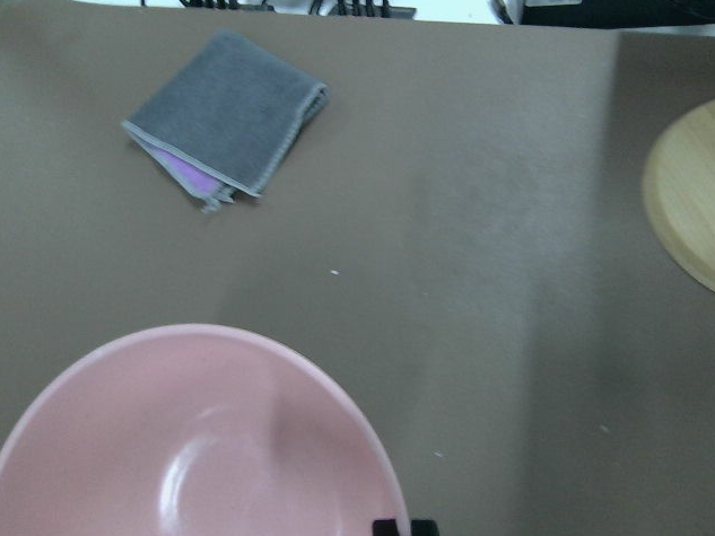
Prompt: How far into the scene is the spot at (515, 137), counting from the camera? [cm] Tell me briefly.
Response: The z-distance from the camera to the spot at (515, 137) is 36.8 centimeters.

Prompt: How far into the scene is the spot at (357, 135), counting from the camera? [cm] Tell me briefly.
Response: The z-distance from the camera to the spot at (357, 135) is 39.0 centimeters.

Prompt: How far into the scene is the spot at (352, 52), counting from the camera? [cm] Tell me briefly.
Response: The z-distance from the camera to the spot at (352, 52) is 42.3 centimeters.

